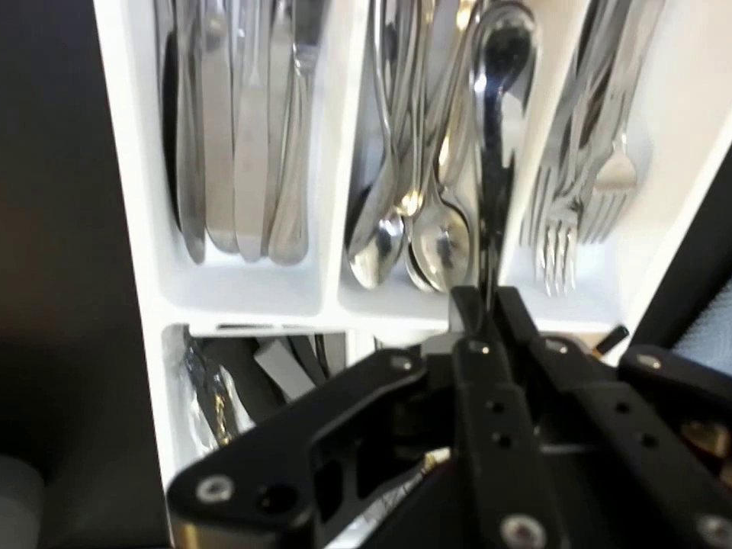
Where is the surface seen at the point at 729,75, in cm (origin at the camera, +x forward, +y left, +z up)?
(26.2, -17.4, 9.5)

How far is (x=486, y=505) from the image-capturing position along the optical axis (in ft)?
0.236

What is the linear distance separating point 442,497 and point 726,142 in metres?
0.267

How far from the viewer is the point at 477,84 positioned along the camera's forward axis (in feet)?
0.465

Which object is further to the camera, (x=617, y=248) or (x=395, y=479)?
(x=617, y=248)

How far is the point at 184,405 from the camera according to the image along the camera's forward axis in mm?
354

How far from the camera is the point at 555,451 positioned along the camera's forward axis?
9.6 cm

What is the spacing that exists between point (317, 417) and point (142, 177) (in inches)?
7.43

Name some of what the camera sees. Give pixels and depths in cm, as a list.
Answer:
- white cutlery tray (247,293): 31.7 cm

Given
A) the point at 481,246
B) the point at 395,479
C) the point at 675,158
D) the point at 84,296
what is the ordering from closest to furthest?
the point at 395,479 < the point at 481,246 < the point at 675,158 < the point at 84,296

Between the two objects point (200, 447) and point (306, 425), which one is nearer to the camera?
point (306, 425)

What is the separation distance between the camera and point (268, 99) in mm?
269

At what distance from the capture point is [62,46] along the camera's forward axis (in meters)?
0.260

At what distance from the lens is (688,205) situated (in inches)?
11.44

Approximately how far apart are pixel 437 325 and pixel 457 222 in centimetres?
6.2

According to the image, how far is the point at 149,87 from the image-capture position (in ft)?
0.821

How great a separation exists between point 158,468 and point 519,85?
402mm

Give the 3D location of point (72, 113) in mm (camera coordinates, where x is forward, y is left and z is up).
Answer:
(277, 142, 78)
